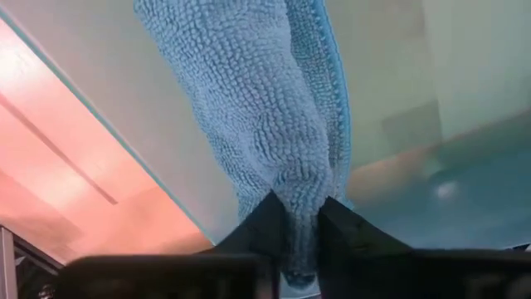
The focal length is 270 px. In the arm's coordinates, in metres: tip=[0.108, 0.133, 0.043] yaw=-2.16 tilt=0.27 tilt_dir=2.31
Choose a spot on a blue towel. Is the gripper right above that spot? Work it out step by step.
Blue towel: pixel (247, 50)
Going straight down, the gripper lands at: (292, 196)
Gap right in the picture ≈ -0.018 m
Gap up in the picture ≈ 0.053 m
Picture right, in the arm's axes = (cos(yaw), sin(yaw)) = (cos(-2.16), sin(-2.16)) = (-0.556, -0.831)
Picture up, in the arm's axes = (-sin(yaw), cos(yaw)) = (0.831, -0.556)
Move = gap right × picture right + gap up × picture up = -0.018 × (-0.556, -0.831) + 0.053 × (0.831, -0.556) = (0.054, -0.015) m
Target = tip + move = (0.108, 0.133) + (0.054, -0.015) = (0.162, 0.118) m
Length of the move = √(0.054² + (-0.015)²) = 0.056 m
Lined up (within 0.02 m)? 0.056 ≥ 0.02, so no
